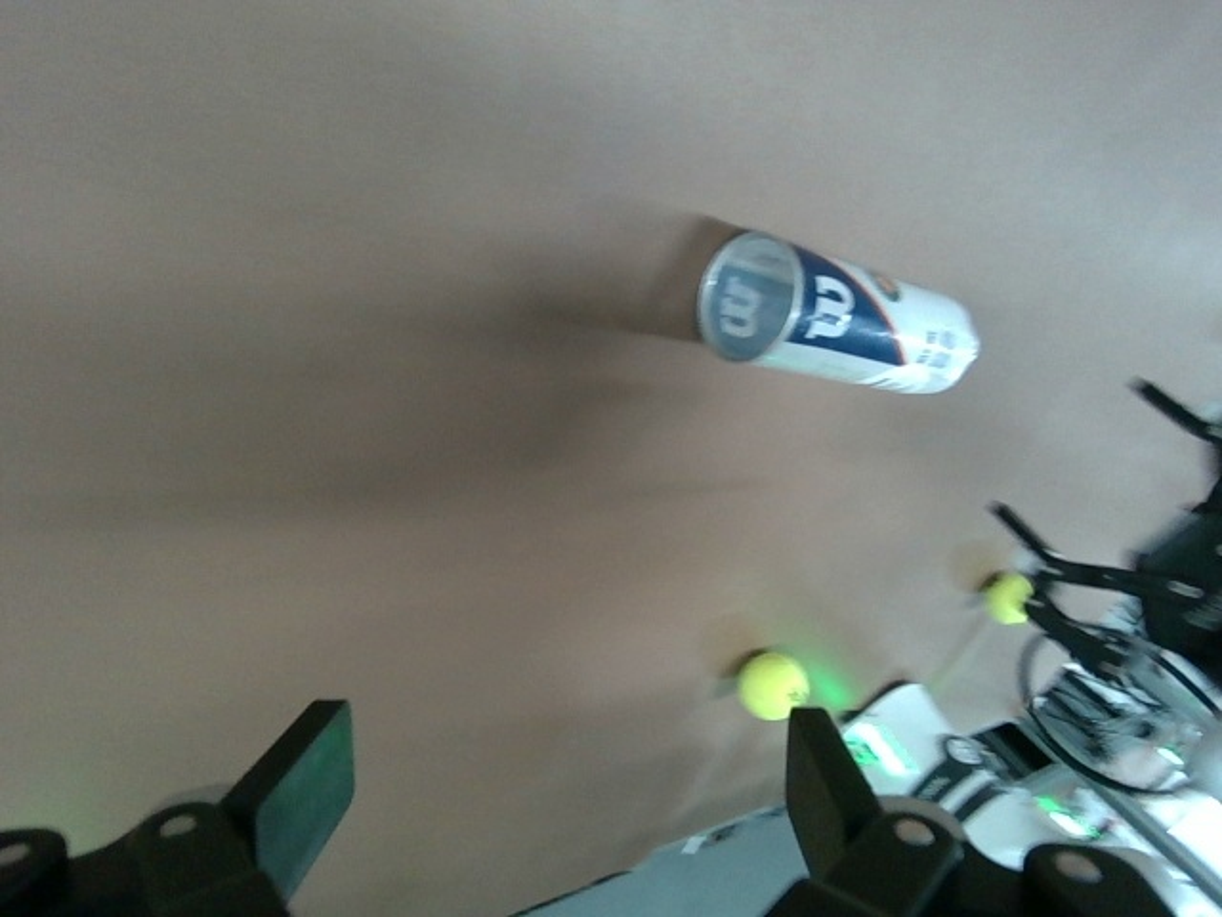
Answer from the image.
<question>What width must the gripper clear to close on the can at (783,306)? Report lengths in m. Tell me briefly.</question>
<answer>That'd be about 0.070 m.</answer>
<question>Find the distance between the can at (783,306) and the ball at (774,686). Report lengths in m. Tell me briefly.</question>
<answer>About 0.455 m apart.</answer>
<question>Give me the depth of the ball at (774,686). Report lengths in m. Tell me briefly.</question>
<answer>It's roughly 0.740 m from the lens.</answer>
